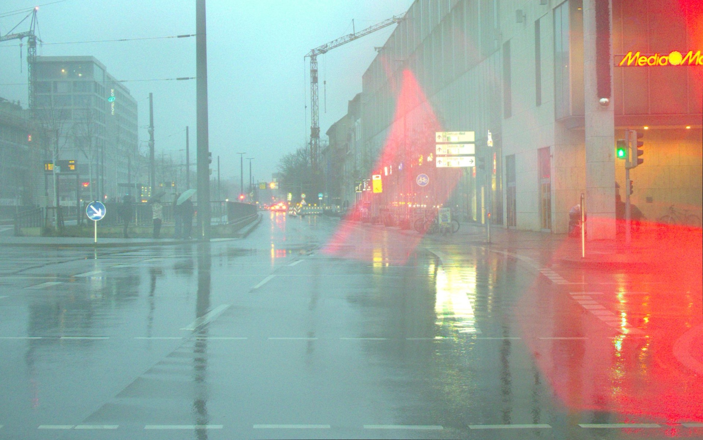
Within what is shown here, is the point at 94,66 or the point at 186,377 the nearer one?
the point at 186,377

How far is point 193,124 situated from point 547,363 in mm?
23293

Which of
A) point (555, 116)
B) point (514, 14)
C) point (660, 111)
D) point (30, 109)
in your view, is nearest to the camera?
point (30, 109)

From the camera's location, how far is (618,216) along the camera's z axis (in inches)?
1774

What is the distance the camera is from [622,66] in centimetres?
4492

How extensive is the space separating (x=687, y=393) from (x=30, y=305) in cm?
3159

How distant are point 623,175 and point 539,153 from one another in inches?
440

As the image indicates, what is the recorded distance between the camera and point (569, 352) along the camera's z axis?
56242 millimetres

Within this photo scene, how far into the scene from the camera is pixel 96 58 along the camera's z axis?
39.1m

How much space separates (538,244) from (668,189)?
753 centimetres

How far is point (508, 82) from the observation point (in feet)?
185

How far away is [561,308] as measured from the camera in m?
51.1

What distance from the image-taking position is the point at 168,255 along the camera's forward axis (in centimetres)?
3958

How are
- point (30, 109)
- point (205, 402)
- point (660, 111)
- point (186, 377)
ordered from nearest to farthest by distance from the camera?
1. point (205, 402)
2. point (186, 377)
3. point (30, 109)
4. point (660, 111)

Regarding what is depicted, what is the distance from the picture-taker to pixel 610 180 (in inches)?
1774

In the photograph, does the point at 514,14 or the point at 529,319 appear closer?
the point at 529,319

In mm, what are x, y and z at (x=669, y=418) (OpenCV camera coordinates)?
(2192, 1376, 8590)

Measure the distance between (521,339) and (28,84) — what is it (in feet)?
87.1

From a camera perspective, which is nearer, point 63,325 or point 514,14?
point 63,325

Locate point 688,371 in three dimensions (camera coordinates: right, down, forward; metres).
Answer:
(2.98, 1.36, 11.01)

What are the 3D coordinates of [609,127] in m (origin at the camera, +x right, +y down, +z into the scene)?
(9.37, -3.14, 45.05)

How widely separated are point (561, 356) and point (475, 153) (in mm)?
10583

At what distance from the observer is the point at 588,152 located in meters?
50.9
